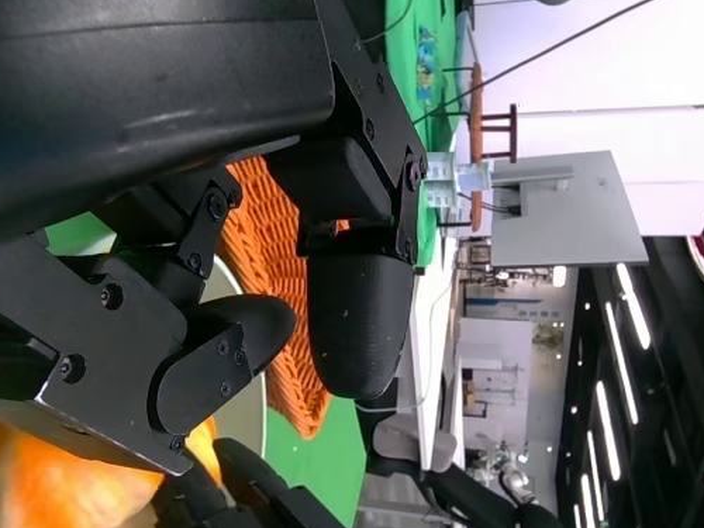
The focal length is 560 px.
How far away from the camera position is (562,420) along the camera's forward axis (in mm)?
6000

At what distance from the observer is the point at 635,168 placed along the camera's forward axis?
1.918 meters

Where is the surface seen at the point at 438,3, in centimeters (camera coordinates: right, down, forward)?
(16.2, -48.8, 103.0)

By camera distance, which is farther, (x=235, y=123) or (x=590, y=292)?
(x=590, y=292)

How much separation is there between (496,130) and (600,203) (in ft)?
1.385

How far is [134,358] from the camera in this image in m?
0.087

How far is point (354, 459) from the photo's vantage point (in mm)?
851

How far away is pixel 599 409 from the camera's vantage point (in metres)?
5.785

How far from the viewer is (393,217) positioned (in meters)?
0.133

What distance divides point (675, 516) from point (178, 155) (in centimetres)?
675.5

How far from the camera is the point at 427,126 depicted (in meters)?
1.010

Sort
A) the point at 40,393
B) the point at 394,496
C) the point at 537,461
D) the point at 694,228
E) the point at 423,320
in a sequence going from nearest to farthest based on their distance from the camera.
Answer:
1. the point at 40,393
2. the point at 423,320
3. the point at 694,228
4. the point at 394,496
5. the point at 537,461

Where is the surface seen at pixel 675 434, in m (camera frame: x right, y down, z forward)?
(3.191, 1.682, 5.414)

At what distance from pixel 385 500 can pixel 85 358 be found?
11.489ft

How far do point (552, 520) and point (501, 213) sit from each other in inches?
46.36

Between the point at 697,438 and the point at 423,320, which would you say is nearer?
the point at 423,320

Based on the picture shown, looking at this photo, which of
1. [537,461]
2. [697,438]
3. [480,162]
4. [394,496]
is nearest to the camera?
[480,162]

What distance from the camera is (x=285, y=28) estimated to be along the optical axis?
0.274ft

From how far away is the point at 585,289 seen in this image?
6.019m

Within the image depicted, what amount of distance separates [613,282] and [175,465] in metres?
6.402

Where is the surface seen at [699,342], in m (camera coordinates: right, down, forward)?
(3.113, 0.707, 4.923)

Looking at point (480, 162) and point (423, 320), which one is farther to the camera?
point (423, 320)

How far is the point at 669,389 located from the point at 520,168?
506.3 centimetres
